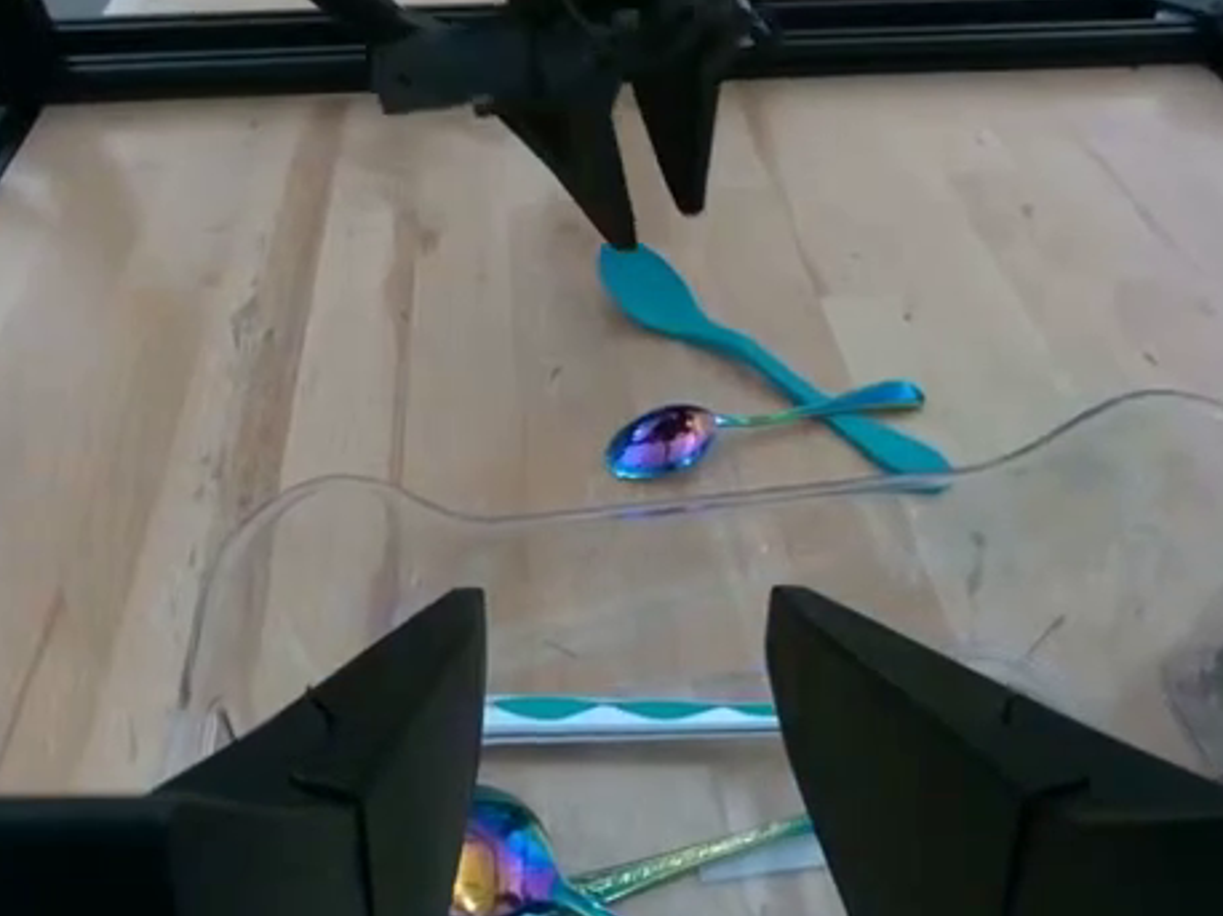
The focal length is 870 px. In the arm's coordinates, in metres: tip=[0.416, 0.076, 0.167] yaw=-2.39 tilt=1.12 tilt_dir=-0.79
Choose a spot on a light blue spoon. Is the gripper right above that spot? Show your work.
Light blue spoon: at (647, 284)
Going straight down, the gripper lands: below the image
Gap right in the image ≈ 0.030 m
Gap up in the image ≈ 0.271 m
Image right, in the arm's axes = (cos(yaw), sin(yaw)) = (cos(-2.39), sin(-2.39)) = (-0.731, -0.683)
Image up, in the arm's axes = (-sin(yaw), cos(yaw)) = (0.683, -0.731)
Move = gap right * image right + gap up * image up = 0.030 * (-0.731, -0.683) + 0.271 * (0.683, -0.731) = (0.163, -0.219) m
Goal = tip + move = (0.416, 0.076) + (0.163, -0.219) = (0.579, -0.143) m
Distance to move = sqrt(0.163^2 + (-0.219)^2) = 0.273 m
Lined up (within 0.02 m)? 0.273 >= 0.02, so no
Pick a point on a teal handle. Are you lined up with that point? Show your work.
Teal handle: at (895, 452)
Going straight down, the gripper lands: below the image
Gap right in the image ≈ 0.121 m
Gap up in the image ≈ 0.177 m
Image right, in the arm's axes = (cos(yaw), sin(yaw)) = (cos(-2.39), sin(-2.39)) = (-0.731, -0.683)
Image up, in the arm's axes = (-sin(yaw), cos(yaw)) = (0.683, -0.731)
Move = gap right * image right + gap up * image up = 0.121 * (-0.731, -0.683) + 0.177 * (0.683, -0.731) = (0.032, -0.212) m
Goal = tip + move = (0.416, 0.076) + (0.032, -0.212) = (0.448, -0.136) m
Distance to move = sqrt(0.032^2 + (-0.212)^2) = 0.214 m
Lined up (within 0.02 m)? 0.214 >= 0.02, so no
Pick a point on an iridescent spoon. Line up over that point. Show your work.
Iridescent spoon: at (663, 441)
Going straight down, the gripper lands: below the image
Gap right in the image ≈ 0.029 m
Gap up in the image ≈ 0.179 m
Image right, in the arm's axes = (cos(yaw), sin(yaw)) = (cos(-2.39), sin(-2.39)) = (-0.731, -0.683)
Image up, in the arm's axes = (-sin(yaw), cos(yaw)) = (0.683, -0.731)
Move = gap right * image right + gap up * image up = 0.029 * (-0.731, -0.683) + 0.179 * (0.683, -0.731) = (0.101, -0.151) m
Goal = tip + move = (0.416, 0.076) + (0.101, -0.151) = (0.517, -0.075) m
Distance to move = sqrt(0.101^2 + (-0.151)^2) = 0.182 m
Lined up to begin with (within 0.02 m)? 0.182 >= 0.02, so no
